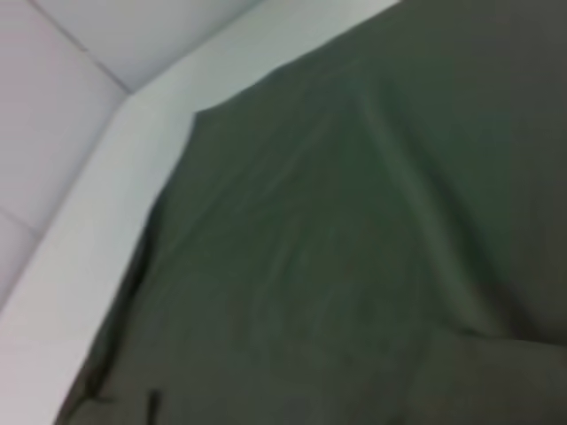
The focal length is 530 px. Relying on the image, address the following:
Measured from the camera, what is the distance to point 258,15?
87.0 centimetres

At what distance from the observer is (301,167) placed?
47.7 centimetres

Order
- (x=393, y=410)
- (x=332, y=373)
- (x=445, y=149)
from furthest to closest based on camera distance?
1. (x=445, y=149)
2. (x=332, y=373)
3. (x=393, y=410)

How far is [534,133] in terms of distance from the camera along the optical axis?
1.059 ft

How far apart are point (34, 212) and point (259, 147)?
1.752 ft

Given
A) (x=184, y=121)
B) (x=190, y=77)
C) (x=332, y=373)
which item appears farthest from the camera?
(x=190, y=77)

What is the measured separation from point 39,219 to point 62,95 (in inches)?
9.68

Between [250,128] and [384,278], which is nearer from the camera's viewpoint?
[384,278]

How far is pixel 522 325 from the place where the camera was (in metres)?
0.249

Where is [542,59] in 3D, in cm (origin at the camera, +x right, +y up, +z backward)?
(16.8, 10.3, -35.9)

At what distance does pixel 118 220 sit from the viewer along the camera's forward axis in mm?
705

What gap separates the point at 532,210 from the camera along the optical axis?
0.289 metres

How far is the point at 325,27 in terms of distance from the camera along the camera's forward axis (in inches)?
25.55

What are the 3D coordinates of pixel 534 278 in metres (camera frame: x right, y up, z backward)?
(0.119, -0.031, -0.262)

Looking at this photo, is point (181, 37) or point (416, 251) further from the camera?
point (181, 37)

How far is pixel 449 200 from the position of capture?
33.2 centimetres

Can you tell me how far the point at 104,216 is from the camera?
75.3 cm

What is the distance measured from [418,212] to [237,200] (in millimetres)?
219

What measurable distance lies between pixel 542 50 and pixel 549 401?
246 millimetres

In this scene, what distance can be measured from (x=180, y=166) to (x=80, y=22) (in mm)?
512

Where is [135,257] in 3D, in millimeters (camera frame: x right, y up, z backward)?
(-159, -44, -561)

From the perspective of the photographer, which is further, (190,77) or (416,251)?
(190,77)

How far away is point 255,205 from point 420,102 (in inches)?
6.65
